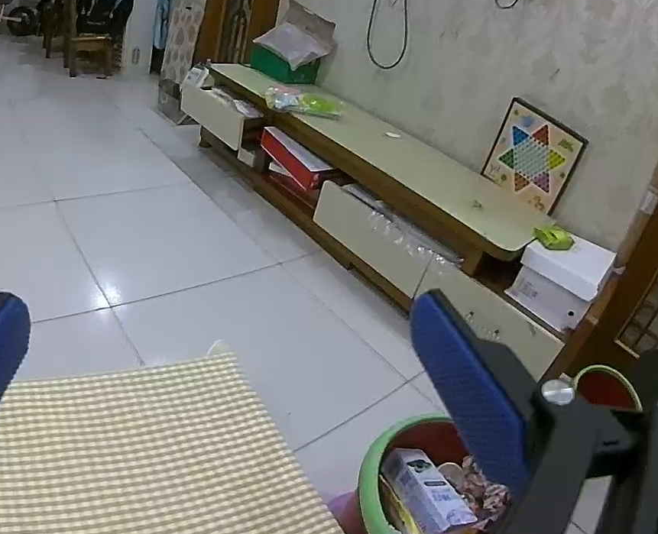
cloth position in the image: [134, 501]
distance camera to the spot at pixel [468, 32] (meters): 1.46
